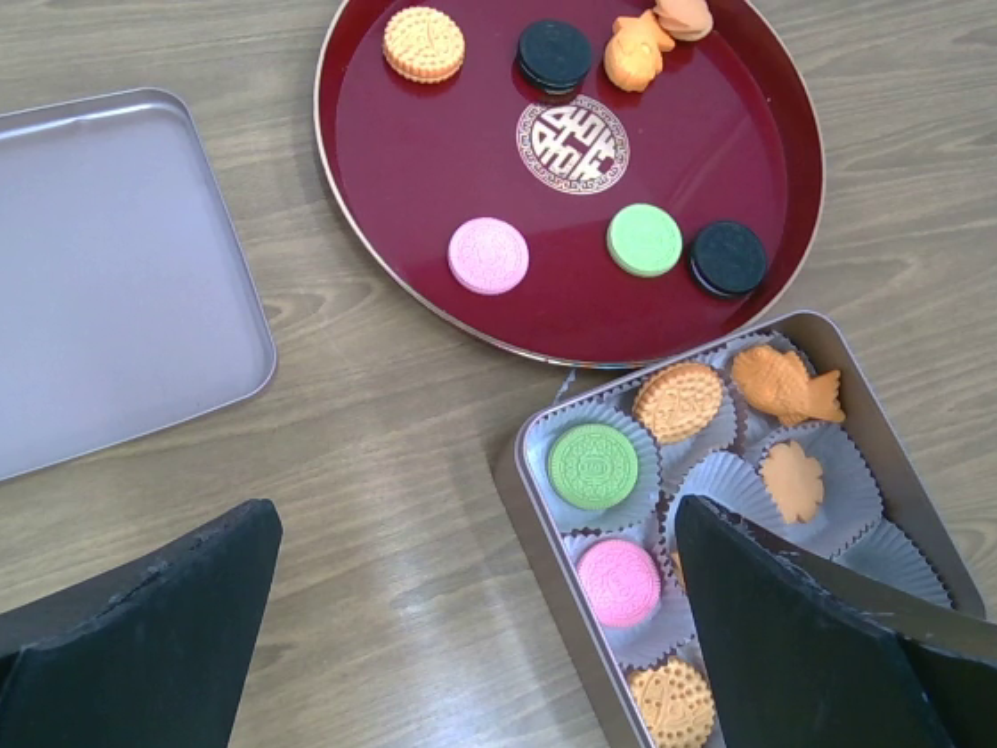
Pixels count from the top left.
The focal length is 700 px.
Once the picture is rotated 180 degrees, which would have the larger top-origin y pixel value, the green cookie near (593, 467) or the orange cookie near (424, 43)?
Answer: the orange cookie
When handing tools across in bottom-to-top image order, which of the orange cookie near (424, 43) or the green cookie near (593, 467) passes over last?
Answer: the orange cookie
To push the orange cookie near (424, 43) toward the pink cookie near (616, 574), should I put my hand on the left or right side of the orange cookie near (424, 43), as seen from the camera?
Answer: left
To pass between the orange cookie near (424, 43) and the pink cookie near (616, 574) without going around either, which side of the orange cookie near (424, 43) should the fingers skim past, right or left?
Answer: right
